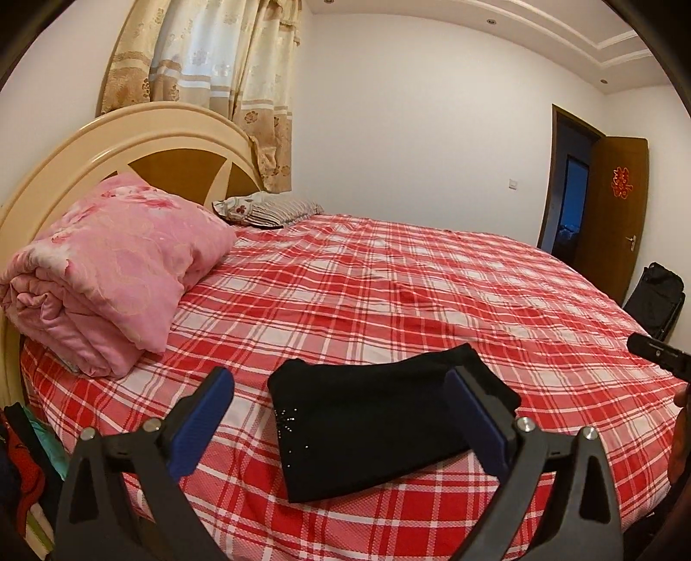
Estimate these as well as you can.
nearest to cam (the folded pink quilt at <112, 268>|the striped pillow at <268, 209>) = the folded pink quilt
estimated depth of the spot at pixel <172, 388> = 290 mm
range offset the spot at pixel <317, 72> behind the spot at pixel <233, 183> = 603 mm
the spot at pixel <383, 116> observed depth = 1888 mm
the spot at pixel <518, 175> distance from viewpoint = 1891 mm
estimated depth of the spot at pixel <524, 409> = 287 mm
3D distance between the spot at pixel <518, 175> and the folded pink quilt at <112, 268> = 2826 mm
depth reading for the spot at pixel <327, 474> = 202 mm
